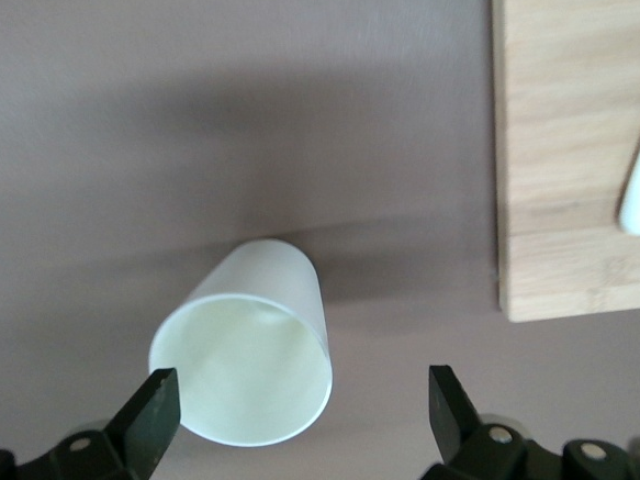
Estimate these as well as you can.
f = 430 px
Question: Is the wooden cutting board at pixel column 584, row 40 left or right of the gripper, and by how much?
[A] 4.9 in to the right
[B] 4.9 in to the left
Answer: [A]

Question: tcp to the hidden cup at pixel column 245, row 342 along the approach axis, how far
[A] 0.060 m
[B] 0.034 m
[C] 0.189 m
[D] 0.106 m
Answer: [A]

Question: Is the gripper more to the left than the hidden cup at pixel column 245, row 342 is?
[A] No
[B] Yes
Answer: [A]

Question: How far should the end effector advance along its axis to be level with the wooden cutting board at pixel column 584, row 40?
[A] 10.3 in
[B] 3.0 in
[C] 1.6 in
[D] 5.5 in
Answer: [C]

